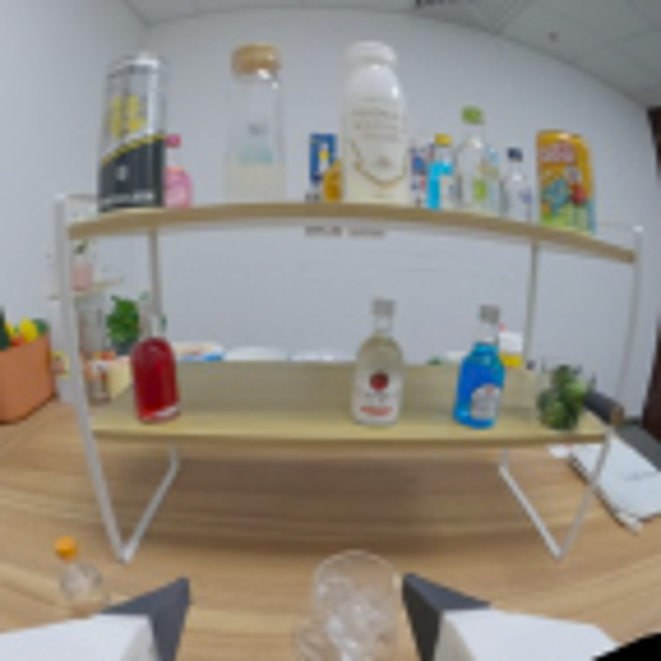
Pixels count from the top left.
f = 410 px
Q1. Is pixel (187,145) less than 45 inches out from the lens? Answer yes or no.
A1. No.

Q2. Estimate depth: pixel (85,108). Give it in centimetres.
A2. 132.6 centimetres.

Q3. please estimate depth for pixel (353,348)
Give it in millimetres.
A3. 2199 millimetres.

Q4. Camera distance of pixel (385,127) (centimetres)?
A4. 27.1 centimetres.

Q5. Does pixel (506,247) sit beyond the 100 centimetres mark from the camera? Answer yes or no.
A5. Yes.

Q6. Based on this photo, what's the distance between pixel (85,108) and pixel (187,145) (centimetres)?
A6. 67.1 centimetres.

